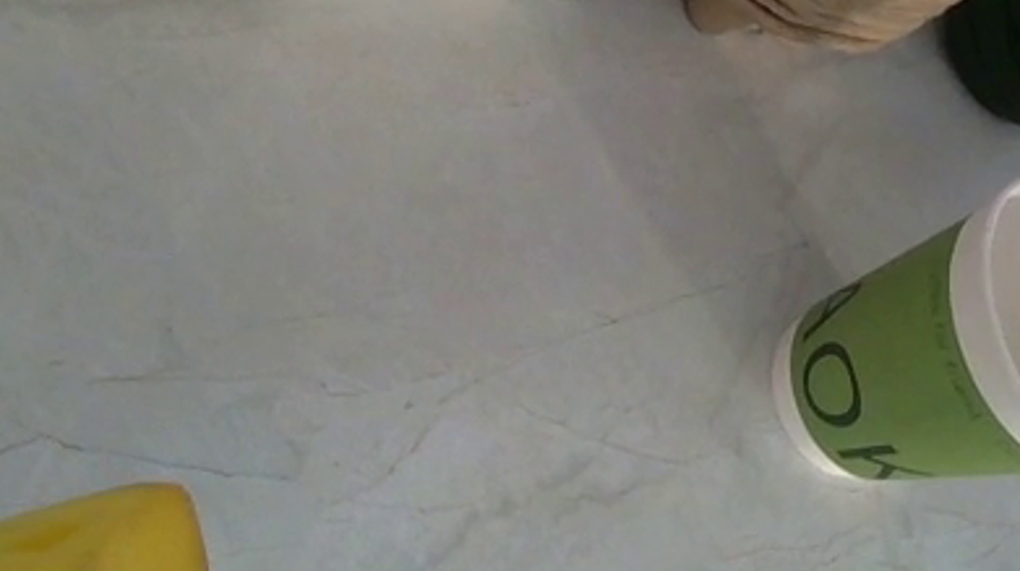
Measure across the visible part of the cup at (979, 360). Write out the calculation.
Real size ≈ 7.7 cm
Endpoints: (977, 213), (982, 474)
Size in pixels = sqrt((982 - 977)^2 + (474 - 213)^2) = 261 px
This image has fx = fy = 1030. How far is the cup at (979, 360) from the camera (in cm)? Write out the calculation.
Distance = focal length * real size / size in pixels = 1030 * 7.7 / 261 = 30.4 cm
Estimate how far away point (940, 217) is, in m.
0.447
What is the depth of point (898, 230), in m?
0.429
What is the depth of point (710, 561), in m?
0.323
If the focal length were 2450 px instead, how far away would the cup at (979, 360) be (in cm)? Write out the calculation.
Distance = focal length * real size / size in pixels = 2450 * 7.7 / 261 = 72.3 cm
